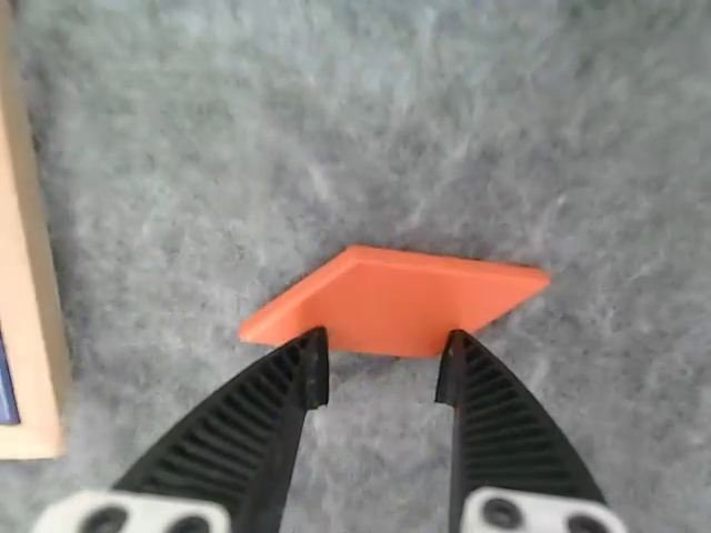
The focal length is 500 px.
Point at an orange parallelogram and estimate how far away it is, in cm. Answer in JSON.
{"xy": [383, 302], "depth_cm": 12.2}
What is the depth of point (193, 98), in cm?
11.6
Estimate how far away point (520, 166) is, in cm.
12.0
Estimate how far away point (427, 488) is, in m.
0.143
